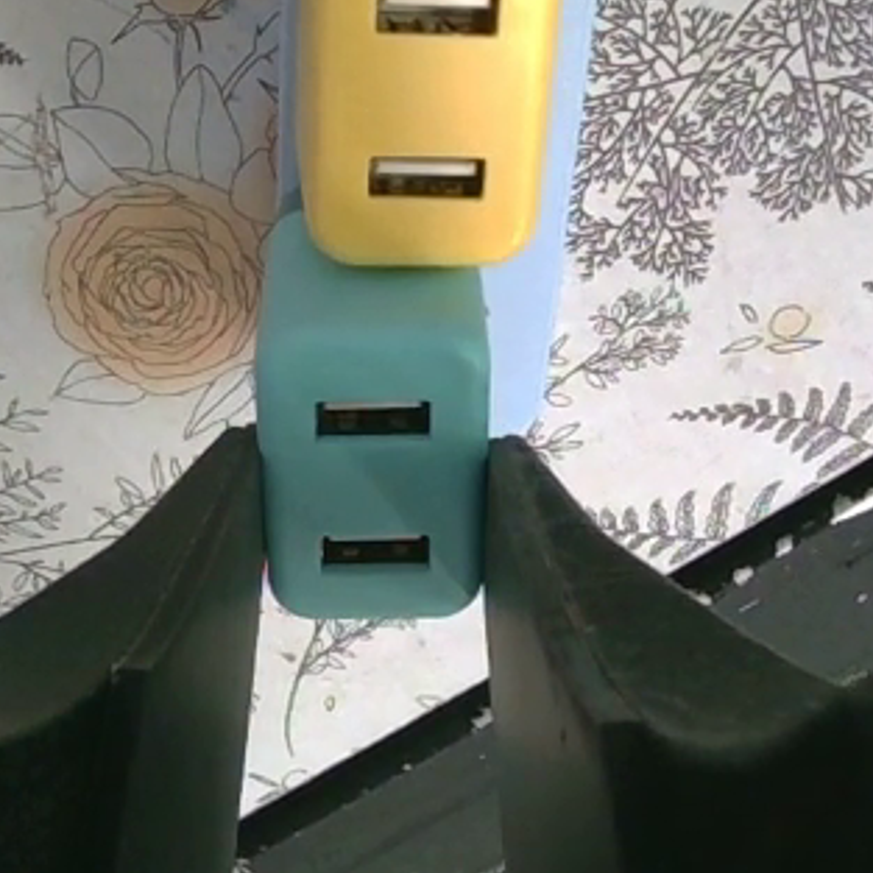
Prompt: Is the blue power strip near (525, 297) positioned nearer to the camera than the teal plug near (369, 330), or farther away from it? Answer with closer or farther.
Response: Farther

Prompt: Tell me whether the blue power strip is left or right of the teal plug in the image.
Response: Right

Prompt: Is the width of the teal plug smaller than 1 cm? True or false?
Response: False

